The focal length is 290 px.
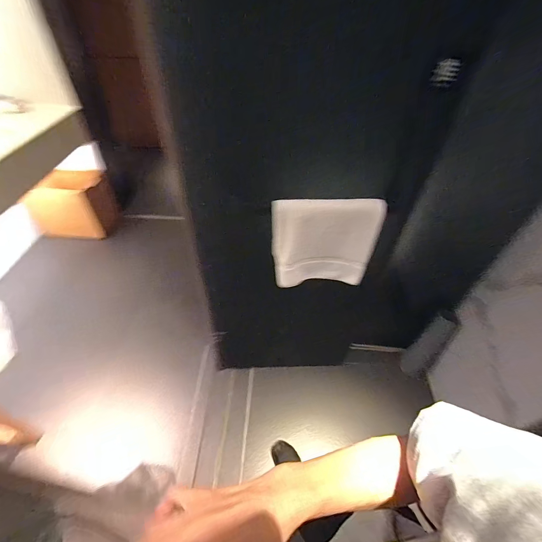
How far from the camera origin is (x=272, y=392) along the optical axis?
1374mm

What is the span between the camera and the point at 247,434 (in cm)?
130.8

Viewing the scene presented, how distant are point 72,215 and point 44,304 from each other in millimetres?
649

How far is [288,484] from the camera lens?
274 millimetres

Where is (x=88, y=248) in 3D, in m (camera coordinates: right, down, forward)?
(-1.087, -0.136, 1.738)

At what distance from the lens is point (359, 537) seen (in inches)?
16.14

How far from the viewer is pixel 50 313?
1626mm

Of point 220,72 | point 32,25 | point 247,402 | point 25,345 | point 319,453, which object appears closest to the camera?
point 220,72

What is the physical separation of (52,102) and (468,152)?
2493 millimetres

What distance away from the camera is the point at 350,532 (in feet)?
1.41

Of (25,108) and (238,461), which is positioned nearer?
(238,461)

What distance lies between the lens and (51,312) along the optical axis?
1630mm

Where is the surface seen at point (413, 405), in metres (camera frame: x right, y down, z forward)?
(0.541, 0.510, 1.106)

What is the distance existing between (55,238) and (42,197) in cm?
36.0

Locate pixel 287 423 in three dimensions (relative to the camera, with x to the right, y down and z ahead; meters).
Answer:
(0.075, 0.682, 1.300)

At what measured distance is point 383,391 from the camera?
1.17m

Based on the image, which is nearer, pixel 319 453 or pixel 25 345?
pixel 319 453

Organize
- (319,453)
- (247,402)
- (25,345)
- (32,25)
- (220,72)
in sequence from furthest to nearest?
(32,25), (25,345), (247,402), (319,453), (220,72)

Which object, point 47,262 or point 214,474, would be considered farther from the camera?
point 47,262

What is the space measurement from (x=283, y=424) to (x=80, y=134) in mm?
2218

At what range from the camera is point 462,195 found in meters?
0.57

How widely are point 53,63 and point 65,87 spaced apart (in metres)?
0.13

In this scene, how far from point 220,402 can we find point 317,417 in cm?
46.0
